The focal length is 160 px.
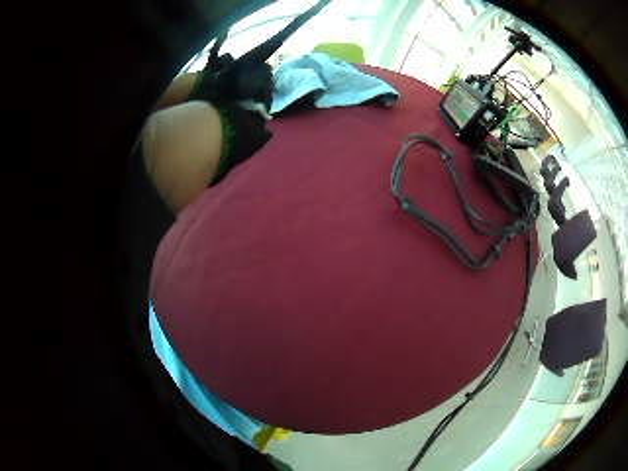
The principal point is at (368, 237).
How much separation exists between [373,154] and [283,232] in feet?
0.437

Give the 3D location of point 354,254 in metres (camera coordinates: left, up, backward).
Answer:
(0.012, -0.015, -0.141)

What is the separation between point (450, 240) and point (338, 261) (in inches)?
4.30

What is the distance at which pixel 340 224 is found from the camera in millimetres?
147

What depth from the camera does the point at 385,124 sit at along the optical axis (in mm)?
196

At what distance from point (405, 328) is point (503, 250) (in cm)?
15.7

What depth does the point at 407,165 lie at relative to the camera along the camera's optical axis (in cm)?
17.6

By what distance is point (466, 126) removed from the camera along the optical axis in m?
0.195

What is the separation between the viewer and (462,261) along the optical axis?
149mm

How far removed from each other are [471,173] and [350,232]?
20.1 centimetres

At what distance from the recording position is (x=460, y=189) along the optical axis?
0.563 ft

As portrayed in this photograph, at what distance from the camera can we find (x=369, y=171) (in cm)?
16.7

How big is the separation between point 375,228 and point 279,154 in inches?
5.73

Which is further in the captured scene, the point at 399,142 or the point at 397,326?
the point at 399,142

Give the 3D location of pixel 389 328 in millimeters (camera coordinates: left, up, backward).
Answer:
(-18, -79, -124)

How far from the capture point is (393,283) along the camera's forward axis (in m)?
0.135

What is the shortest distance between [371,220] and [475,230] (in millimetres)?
126

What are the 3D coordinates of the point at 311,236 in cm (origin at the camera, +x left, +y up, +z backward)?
(5.2, 0.1, -14.0)

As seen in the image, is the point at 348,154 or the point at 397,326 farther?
the point at 348,154

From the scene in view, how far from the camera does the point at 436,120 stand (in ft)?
0.753

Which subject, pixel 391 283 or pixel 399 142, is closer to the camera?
pixel 391 283
